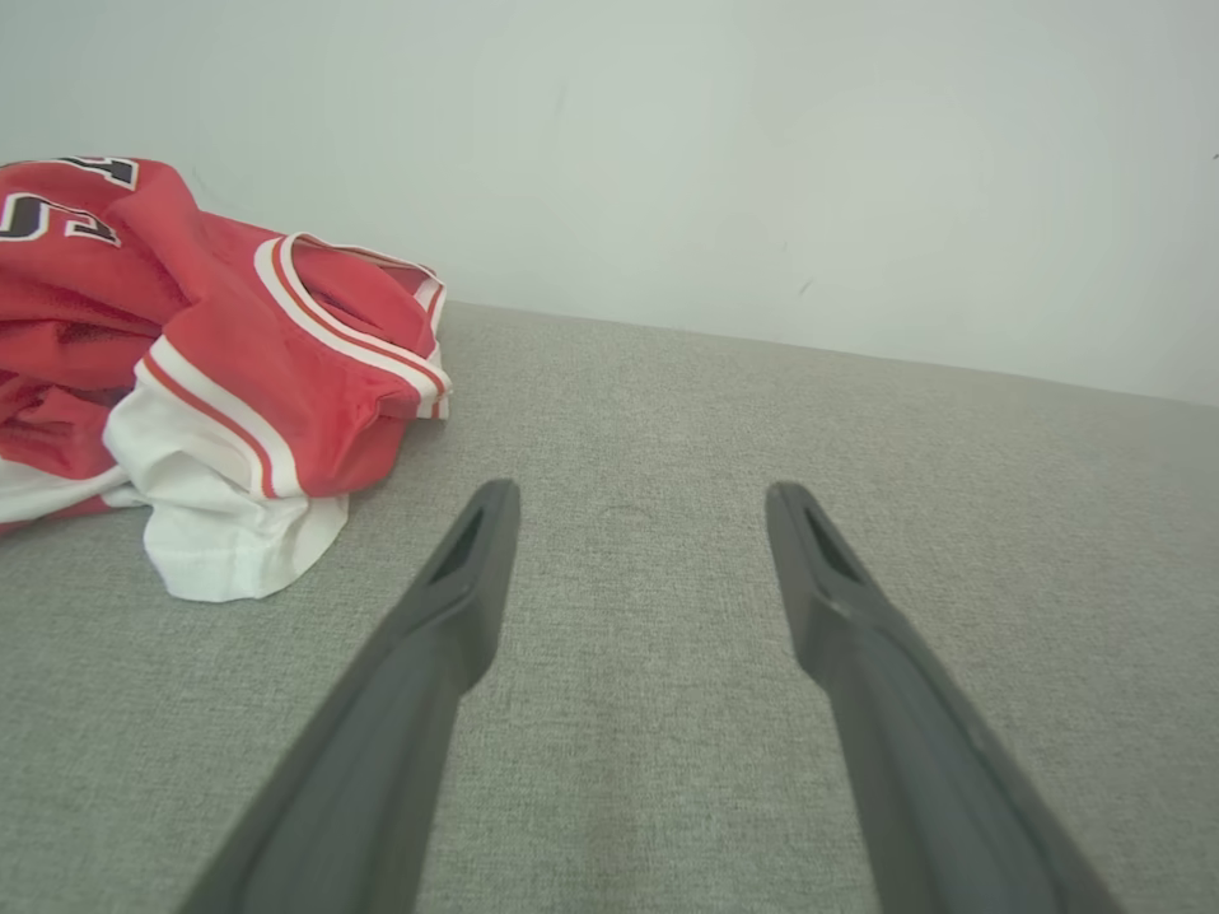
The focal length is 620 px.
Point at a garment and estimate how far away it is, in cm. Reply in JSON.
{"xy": [51, 400], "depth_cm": 20.3}
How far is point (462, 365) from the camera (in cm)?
35.6
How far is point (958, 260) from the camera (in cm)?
63.3
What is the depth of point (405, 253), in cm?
60.5
